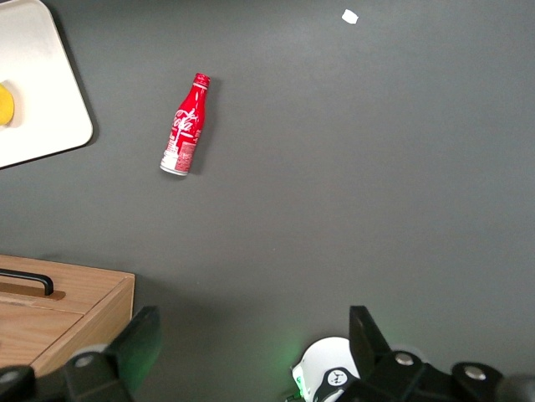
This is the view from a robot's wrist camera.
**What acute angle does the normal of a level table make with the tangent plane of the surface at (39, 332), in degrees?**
3°.

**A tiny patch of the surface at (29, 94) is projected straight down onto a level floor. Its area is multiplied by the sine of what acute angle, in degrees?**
90°.

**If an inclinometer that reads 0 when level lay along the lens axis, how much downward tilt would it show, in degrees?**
79°.

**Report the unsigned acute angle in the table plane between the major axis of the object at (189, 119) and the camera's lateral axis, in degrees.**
71°.

